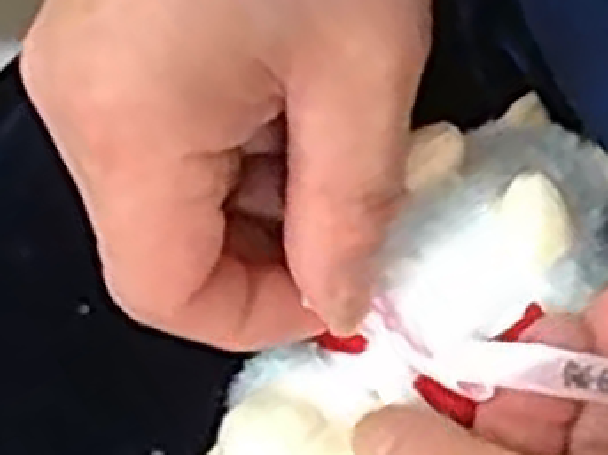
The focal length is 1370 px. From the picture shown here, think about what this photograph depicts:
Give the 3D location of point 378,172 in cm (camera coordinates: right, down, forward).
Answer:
(1.4, -1.1, 26.8)

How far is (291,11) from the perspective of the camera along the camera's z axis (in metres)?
0.245

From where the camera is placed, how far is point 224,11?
0.241 metres

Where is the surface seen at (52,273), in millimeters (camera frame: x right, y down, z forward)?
(-56, 10, 304)

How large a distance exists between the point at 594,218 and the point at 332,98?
79 millimetres

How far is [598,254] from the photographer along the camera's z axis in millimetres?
303

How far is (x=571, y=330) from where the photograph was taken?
0.290 metres

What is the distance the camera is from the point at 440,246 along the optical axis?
297 mm

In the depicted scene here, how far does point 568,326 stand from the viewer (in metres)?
0.290

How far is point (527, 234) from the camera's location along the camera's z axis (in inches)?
11.62

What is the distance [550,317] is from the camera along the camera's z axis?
29.2cm

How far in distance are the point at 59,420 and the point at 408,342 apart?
3.07 inches

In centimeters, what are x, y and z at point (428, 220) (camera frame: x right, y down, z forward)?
(2.6, -0.2, 29.9)

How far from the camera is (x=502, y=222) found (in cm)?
29.6
